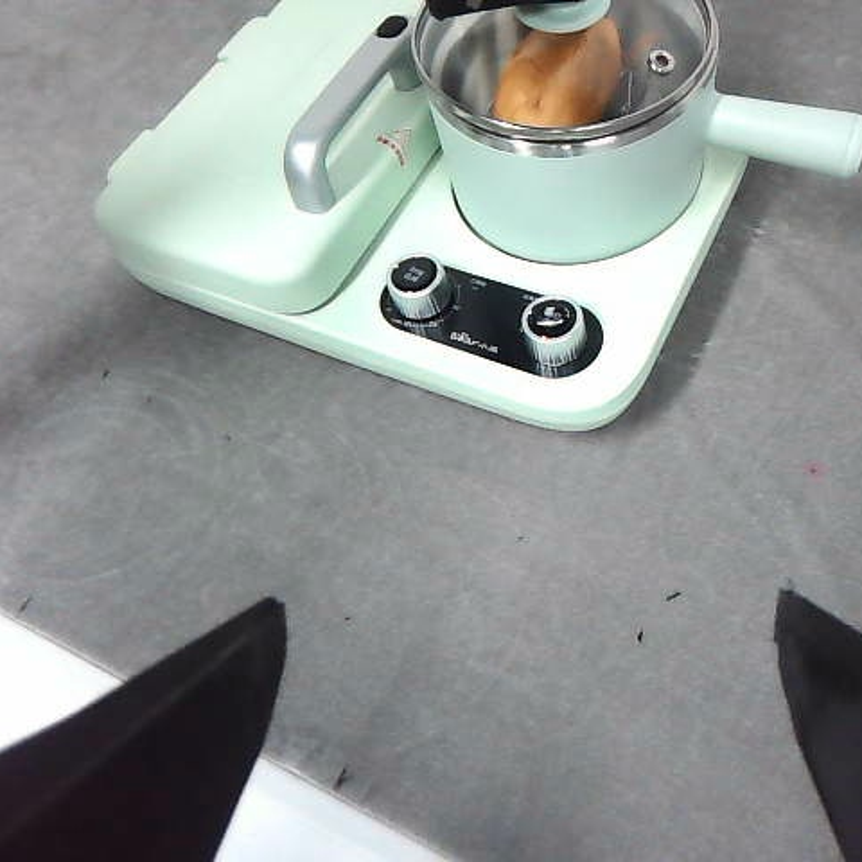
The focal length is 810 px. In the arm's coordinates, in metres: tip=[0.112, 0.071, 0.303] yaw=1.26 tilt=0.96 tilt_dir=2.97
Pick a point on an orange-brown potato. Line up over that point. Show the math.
Orange-brown potato: at (557, 78)
Where the gripper would land: (647, 847)
Offset right in the picture ~ -0.014 m
Offset up in the picture ~ 0.347 m
Picture right, in the arm's axes = (cos(yaw), sin(yaw)) = (cos(1.26), sin(1.26)) = (0.306, 0.952)
Picture up, in the arm's axes = (-sin(yaw), cos(yaw)) = (-0.952, 0.306)
Move = offset right * picture right + offset up * picture up = -0.014 * (0.306, 0.952) + 0.347 * (-0.952, 0.306) = (-0.335, 0.093) m
Target = tip + move = (0.112, 0.071) + (-0.335, 0.093) = (-0.223, 0.164) m
Length of the move = sqrt((-0.335)**2 + 0.093**2) = 0.348 m
Lined up to begin with (within 0.02 m)? 0.348 >= 0.02, so no
